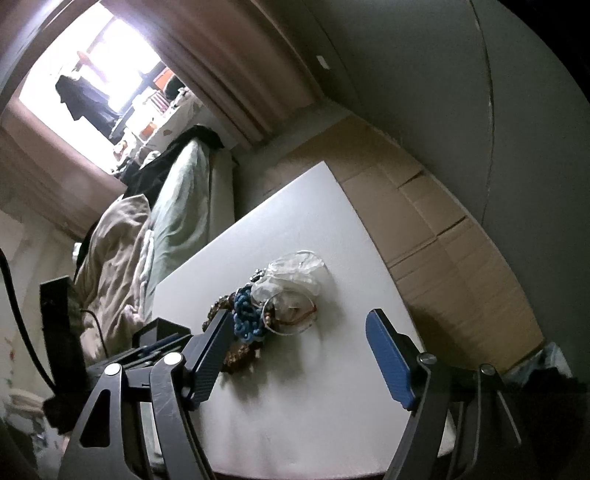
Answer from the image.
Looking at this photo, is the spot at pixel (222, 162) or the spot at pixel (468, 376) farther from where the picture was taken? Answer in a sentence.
As for the spot at pixel (222, 162) and the spot at pixel (468, 376), the farther away is the spot at pixel (222, 162).

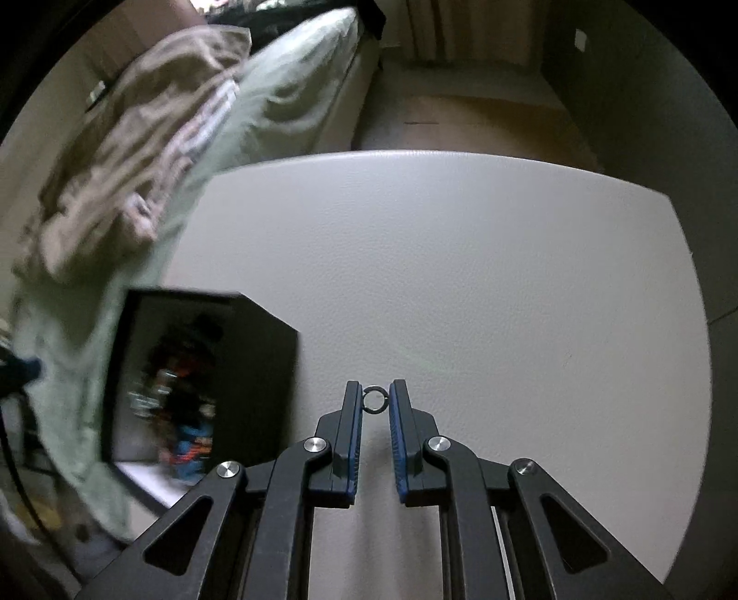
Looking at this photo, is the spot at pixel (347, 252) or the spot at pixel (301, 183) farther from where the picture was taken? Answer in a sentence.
As for the spot at pixel (347, 252) and the spot at pixel (301, 183), the farther away is the spot at pixel (301, 183).

